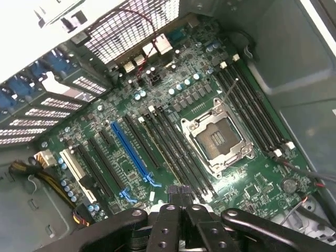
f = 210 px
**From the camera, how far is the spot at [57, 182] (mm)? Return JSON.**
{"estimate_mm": 295}

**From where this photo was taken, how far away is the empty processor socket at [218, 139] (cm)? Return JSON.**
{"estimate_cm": 29.8}

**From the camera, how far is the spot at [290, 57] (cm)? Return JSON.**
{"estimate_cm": 21.6}

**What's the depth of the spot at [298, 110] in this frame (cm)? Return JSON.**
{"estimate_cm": 25.1}

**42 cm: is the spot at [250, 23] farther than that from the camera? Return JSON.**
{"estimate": false}

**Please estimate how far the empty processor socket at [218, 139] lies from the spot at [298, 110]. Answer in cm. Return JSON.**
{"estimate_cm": 10.6}

